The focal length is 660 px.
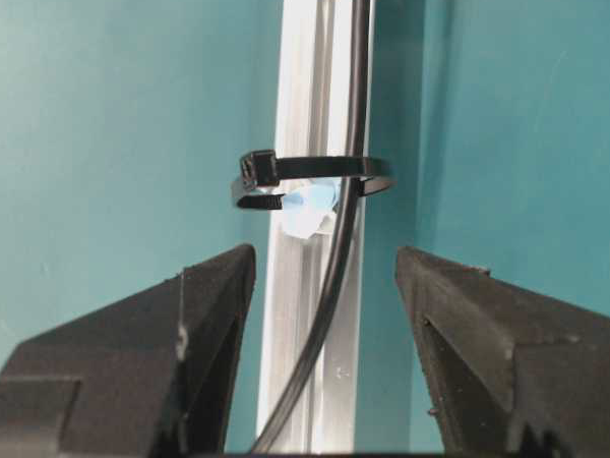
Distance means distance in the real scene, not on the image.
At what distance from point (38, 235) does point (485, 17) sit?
0.585ft

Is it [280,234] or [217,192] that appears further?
[217,192]

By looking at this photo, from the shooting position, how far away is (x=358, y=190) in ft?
0.631

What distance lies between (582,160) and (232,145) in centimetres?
12.5

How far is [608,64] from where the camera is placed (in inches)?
9.51

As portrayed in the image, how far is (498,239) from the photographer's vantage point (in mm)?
233

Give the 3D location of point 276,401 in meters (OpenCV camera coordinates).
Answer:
(-0.009, 0.053, 0.202)

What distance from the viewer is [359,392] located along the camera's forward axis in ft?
0.734

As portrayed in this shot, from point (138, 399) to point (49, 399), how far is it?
1.0 cm

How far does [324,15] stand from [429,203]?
0.073 meters

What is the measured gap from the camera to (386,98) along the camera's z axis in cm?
23.9

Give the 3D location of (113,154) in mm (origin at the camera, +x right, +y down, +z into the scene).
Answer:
(-68, -27, 234)

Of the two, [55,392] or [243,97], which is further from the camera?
[243,97]

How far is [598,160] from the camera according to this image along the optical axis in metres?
0.237

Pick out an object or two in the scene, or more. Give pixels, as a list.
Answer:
- wire (342, 251)

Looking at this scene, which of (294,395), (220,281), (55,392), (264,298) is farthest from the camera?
(264,298)

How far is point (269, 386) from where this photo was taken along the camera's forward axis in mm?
201

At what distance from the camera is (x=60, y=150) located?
9.21 inches
